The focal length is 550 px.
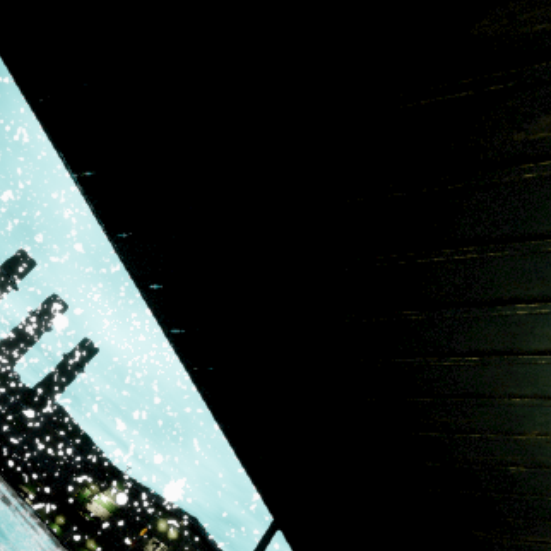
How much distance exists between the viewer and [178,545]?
6475 centimetres

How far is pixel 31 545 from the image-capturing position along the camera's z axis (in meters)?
3.51

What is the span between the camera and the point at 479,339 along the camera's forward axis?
3.73m

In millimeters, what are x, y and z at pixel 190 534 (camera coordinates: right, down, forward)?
(-11239, 33605, 66730)

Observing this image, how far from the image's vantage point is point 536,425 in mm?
4233

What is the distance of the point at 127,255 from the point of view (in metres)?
3.74

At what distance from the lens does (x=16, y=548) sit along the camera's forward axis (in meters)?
2.94

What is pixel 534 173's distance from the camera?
9.53 feet

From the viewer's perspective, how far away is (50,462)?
216 feet

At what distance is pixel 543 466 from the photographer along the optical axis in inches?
180
